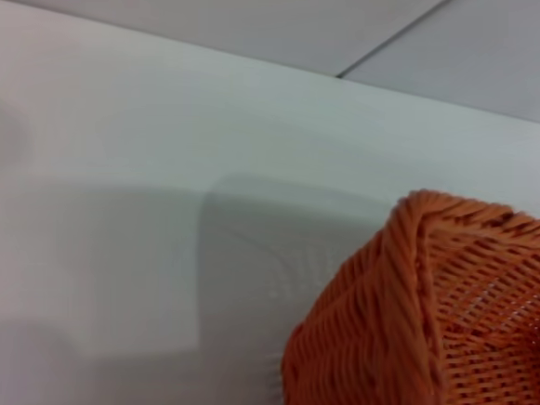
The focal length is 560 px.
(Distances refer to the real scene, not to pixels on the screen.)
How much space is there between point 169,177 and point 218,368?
88 mm

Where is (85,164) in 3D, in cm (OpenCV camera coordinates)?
(-7.8, -1.6, 23.9)

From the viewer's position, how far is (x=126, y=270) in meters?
0.234

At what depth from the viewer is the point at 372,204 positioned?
1.126ft

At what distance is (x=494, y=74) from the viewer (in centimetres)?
40.5

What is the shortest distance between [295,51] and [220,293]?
0.488 feet

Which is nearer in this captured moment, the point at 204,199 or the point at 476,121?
the point at 204,199

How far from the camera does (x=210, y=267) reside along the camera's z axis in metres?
0.259

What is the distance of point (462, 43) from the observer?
1.155 ft

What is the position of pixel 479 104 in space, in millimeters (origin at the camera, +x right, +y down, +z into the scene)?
(163, -77, 449)

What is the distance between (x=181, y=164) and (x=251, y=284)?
0.066 metres

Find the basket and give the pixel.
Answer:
(432, 322)

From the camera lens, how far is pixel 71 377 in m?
0.208

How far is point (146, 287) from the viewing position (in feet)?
0.778

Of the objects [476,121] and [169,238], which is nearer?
[169,238]

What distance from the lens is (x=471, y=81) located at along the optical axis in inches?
16.05

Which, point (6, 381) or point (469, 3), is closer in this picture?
point (6, 381)

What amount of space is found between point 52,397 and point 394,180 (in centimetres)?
24.1
